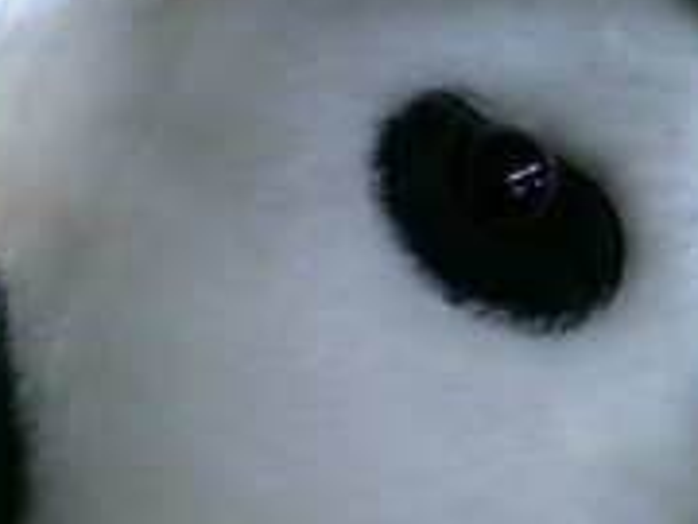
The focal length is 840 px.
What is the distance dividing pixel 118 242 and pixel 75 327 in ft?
0.033

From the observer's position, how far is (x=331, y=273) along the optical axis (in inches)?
3.08

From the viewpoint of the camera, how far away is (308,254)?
0.255ft

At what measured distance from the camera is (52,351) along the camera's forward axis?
3.15 inches

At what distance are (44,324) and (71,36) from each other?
3.3 centimetres

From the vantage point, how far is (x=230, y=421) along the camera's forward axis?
0.077m

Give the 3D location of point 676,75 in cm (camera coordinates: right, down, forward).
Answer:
(3.1, -1.8, 8.5)

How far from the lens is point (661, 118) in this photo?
8.4 cm

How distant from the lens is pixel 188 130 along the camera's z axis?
3.21 inches

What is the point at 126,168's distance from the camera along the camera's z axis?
0.275ft

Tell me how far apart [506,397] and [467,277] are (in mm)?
13

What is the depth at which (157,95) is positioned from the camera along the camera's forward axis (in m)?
0.084

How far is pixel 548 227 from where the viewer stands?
0.082 m

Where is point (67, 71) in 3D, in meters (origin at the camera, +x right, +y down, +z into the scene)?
(-0.031, -0.021, 0.090)

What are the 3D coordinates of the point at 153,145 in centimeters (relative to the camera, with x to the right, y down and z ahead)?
(-2.0, -1.1, 8.3)

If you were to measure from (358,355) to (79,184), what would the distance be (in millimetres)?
35

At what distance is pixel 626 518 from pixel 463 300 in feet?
0.078
